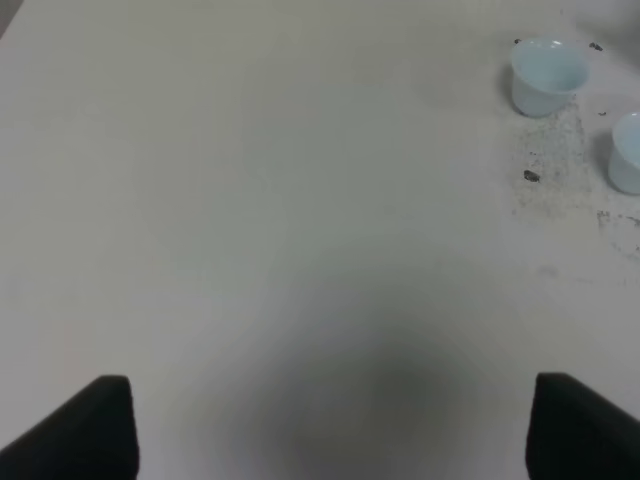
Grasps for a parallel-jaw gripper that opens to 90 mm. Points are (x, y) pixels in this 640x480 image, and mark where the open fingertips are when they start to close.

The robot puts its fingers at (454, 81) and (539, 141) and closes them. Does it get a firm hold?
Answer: No

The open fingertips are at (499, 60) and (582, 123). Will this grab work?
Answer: Yes

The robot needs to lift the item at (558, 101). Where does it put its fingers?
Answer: [[488, 71], [589, 109]]

